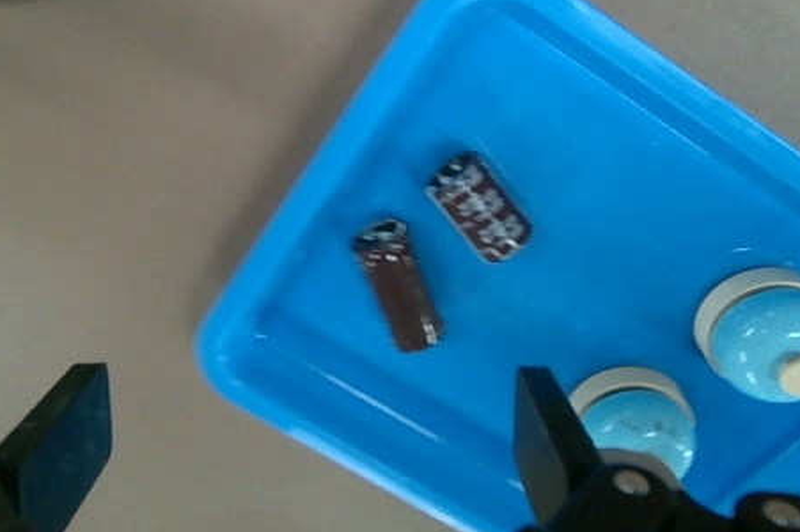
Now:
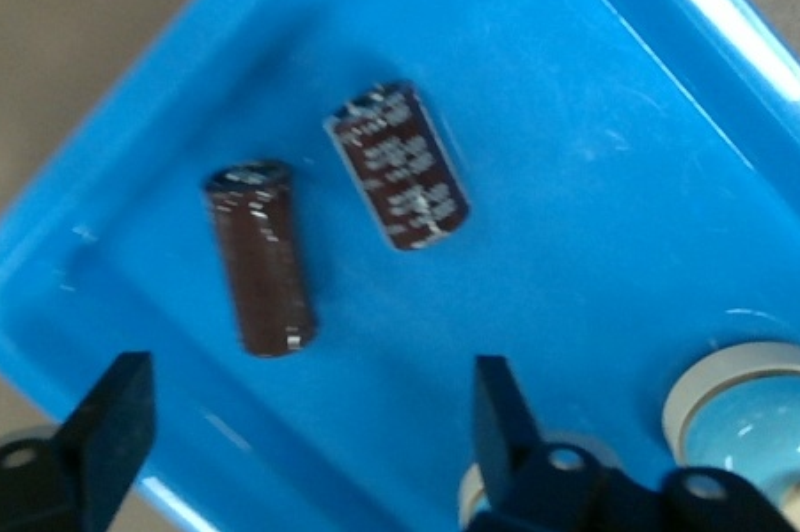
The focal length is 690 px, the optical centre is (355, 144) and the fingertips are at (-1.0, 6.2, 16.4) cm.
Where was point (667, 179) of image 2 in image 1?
[662, 179]
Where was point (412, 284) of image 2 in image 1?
[505, 283]
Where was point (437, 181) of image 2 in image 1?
[508, 214]
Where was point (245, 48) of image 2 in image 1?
[367, 156]
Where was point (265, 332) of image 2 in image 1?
[410, 336]
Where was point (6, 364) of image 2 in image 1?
[238, 396]
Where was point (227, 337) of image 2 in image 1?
[384, 344]
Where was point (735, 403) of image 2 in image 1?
[740, 314]
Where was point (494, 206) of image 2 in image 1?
[548, 220]
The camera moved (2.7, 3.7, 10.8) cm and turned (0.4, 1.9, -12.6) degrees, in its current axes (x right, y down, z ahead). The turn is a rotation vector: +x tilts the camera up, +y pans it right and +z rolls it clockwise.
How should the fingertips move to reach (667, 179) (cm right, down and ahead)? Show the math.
Match in image 1: (662, 179)
Lens distortion: small
Corrected for the turn = (662, 179) rotated by (-0.4, -1.9, 12.6) degrees = (620, 246)
Shift in y = 246 - 179 = 67 px
Pixels from centre = 246 - 144 = 102 px
Depth = (focal length · move down - pixels from centre · move ahead) / shift = (690 · 3.7 - 102 · 10.8) / 67 = (2553 - 1101.6) / 67 = 1451.4 / 67 = 21.7 cm
Right of the camera = (x - centre x) · depth / focal length = (667 - 355) · 21.7 / 690 = 9.8 cm
Down from the camera = (y - centre y) · depth / focal length = (179 - 144) · 21.7 / 690 = 1.1 cm
From the fingertips = (right, down, depth) - fingertips = (9.8, 1.1, 21.7) - (-1.0, 6.2, 16.4) = (10.8, -5.1, 5.3) cm
Between the fingers? no
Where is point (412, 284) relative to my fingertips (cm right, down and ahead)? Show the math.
Match in image 1: (505, 283)
Lens distortion: small
Corrected for the turn = (505, 283) rotated by (-0.4, -1.9, 12.6) degrees = (447, 314)
Shift in x = 447 - 412 = 35 px
Pixels from centre = 447 - 355 = 92 px
Depth = (focal length · move right - pixels from centre · move ahead) / shift = (690 · 2.7 - 92 · 10.8) / 35 = (1863 - 993.6) / 35 = 869.4 / 35 = 24.8 cm
Right of the camera = (x - centre x) · depth / focal length = (412 - 355) · 24.8 / 690 = 2.0 cm
Down from the camera = (y - centre y) · depth / focal length = (284 - 144) · 24.8 / 690 = 5.0 cm
From the fingertips = (right, down, depth) - fingertips = (2.0, 5.0, 24.8) - (-1.0, 6.2, 16.4) = (3.0, -1.2, 8.4) cm
Between the fingers? no
